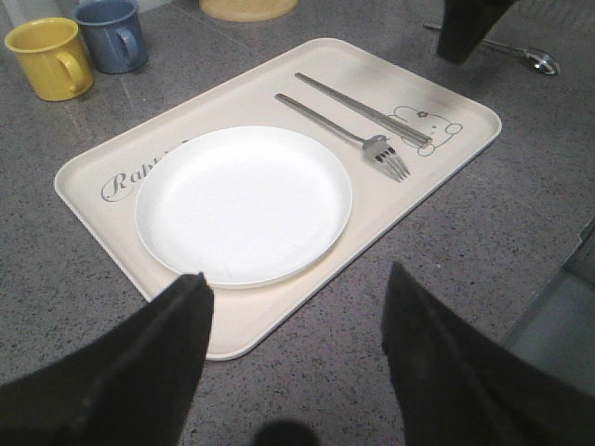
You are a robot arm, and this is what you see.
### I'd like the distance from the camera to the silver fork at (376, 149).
43.6 cm

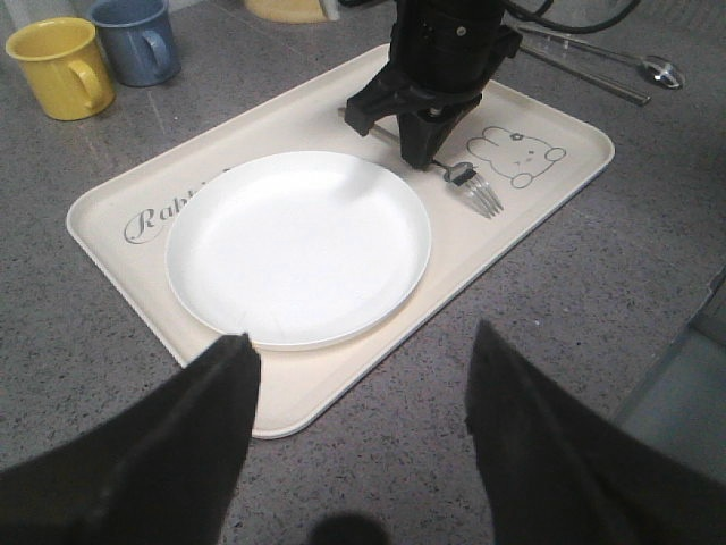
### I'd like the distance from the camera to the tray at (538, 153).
47.3 cm

